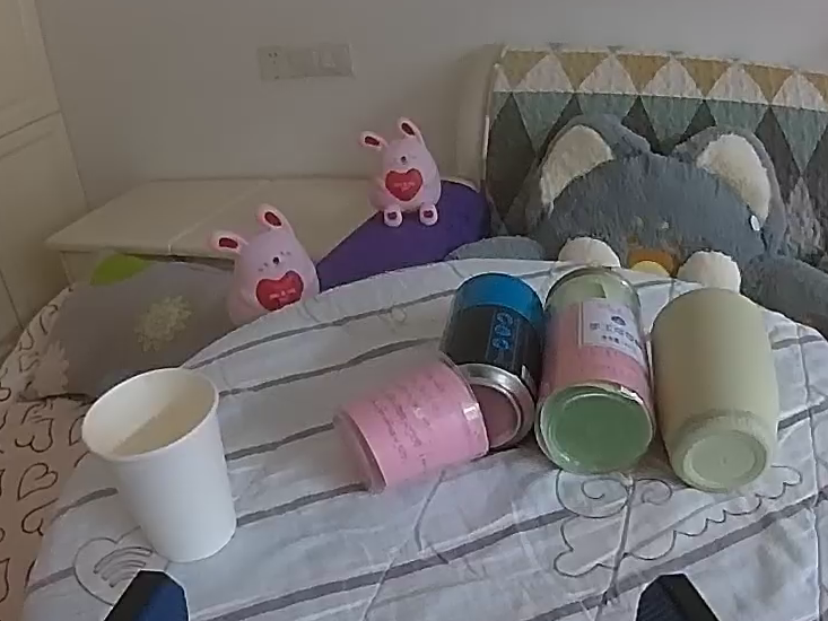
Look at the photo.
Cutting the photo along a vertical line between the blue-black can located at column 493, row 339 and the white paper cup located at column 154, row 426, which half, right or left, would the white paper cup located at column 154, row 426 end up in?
Left.
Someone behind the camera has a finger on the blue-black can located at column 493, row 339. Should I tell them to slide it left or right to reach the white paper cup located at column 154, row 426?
Left.
